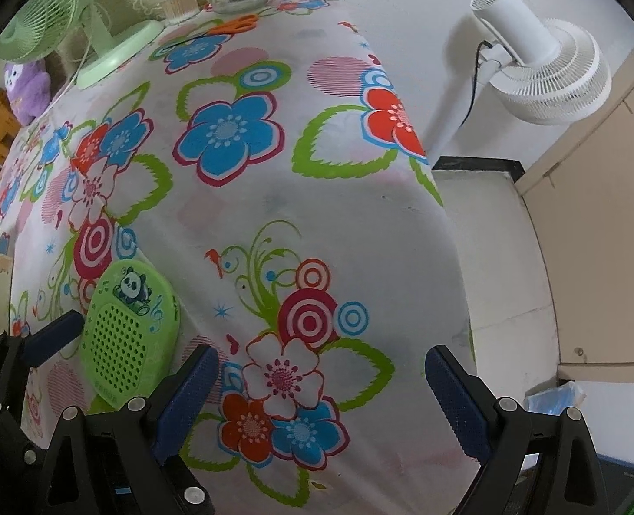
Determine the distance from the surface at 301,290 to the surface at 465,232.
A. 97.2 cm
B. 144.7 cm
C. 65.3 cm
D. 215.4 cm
A. 97.2 cm
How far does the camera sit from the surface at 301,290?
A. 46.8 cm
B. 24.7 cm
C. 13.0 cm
C. 13.0 cm
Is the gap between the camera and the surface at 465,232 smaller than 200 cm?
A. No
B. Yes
B. Yes
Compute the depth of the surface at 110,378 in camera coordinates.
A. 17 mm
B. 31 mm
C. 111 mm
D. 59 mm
C. 111 mm
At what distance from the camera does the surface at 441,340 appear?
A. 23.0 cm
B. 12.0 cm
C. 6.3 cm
B. 12.0 cm
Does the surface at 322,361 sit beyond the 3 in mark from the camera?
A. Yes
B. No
A. Yes
